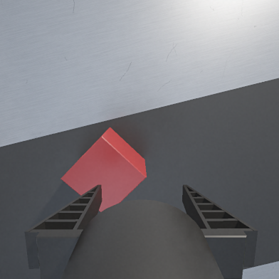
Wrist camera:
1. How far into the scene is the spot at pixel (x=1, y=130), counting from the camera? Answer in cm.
approximately 24.3 cm
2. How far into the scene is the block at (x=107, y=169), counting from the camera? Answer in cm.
approximately 19.3 cm
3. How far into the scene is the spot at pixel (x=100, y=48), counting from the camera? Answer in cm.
approximately 22.5 cm
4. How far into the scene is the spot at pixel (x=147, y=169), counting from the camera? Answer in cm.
approximately 25.4 cm
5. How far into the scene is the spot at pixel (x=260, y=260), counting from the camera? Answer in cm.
approximately 28.3 cm
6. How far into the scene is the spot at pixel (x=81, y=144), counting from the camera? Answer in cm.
approximately 24.7 cm
